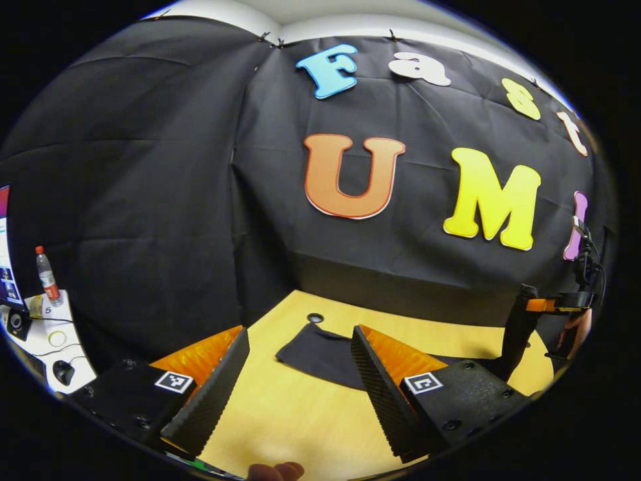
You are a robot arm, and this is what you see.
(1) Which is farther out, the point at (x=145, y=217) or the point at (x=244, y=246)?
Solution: The point at (x=244, y=246).
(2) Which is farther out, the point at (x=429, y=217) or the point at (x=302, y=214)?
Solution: The point at (x=302, y=214).
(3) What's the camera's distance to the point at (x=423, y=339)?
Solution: About 52.2 centimeters.
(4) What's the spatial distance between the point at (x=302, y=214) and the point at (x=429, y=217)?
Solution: About 39.6 centimeters.
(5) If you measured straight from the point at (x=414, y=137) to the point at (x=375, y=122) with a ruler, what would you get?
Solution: About 13.5 centimeters.
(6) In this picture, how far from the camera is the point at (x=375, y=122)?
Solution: About 57.2 centimeters.
